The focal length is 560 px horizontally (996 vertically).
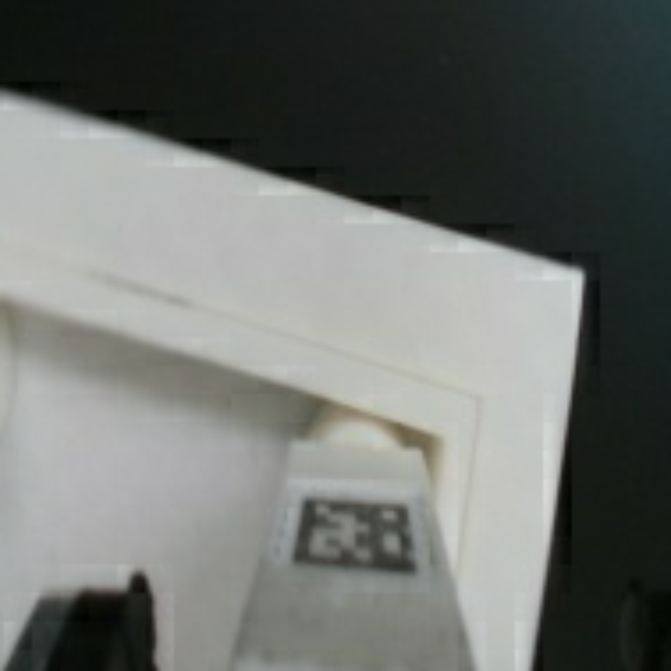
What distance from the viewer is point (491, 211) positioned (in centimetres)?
15.5

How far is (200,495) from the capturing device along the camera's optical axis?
0.16 meters

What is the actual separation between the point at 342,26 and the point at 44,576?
0.401ft

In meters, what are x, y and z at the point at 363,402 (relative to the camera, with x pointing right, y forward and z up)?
(0.007, 0.131, -0.009)

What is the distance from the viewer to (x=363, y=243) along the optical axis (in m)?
0.13

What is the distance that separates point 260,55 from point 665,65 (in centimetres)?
11.0

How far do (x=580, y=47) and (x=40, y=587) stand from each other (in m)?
0.17

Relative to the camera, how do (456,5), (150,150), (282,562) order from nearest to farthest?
1. (282,562)
2. (150,150)
3. (456,5)

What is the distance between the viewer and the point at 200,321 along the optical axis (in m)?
0.13

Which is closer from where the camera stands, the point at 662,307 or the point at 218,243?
the point at 218,243

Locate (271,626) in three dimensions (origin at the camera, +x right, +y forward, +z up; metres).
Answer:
(-0.008, 0.074, -0.021)

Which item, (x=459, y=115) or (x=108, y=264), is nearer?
(x=108, y=264)

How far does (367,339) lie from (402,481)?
0.02 metres

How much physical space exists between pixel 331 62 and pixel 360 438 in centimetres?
6.0

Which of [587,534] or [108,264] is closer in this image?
[108,264]

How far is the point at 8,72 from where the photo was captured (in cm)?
15.6

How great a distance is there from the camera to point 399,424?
13.4 centimetres

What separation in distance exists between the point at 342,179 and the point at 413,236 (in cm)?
3.4

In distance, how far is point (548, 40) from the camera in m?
0.15

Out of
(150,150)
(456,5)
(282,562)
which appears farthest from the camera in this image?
(456,5)

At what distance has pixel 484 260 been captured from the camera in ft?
0.42

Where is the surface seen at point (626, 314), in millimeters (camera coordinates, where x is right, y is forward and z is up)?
(82, 156, 3)

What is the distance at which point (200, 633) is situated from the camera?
164mm
